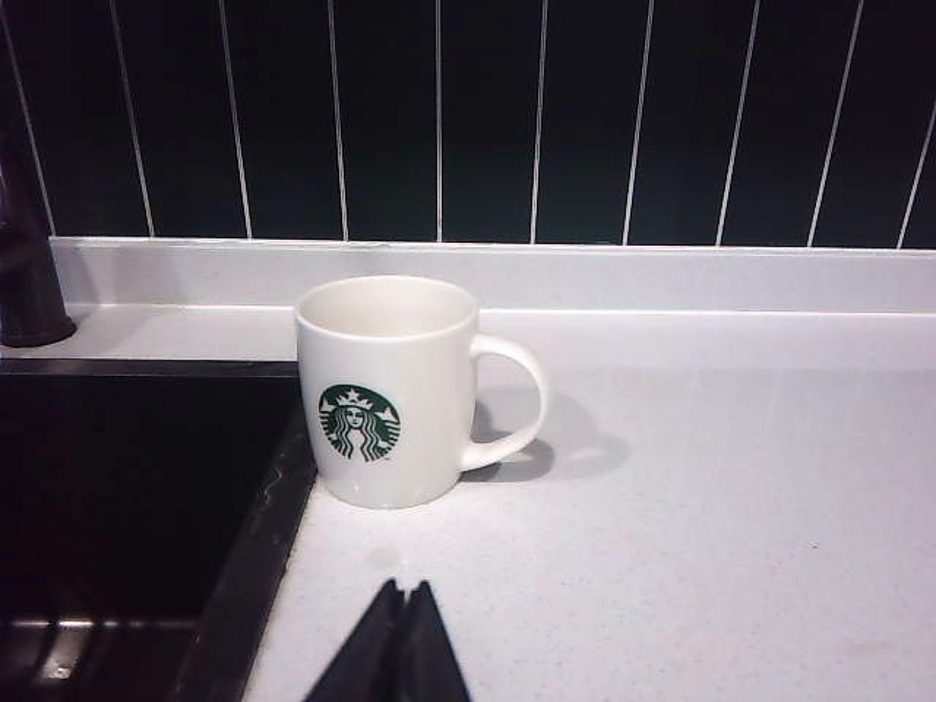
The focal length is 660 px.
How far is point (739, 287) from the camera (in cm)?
55.6
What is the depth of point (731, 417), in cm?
40.7
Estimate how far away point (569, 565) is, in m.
0.287
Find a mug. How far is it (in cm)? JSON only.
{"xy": [388, 392], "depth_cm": 28.8}
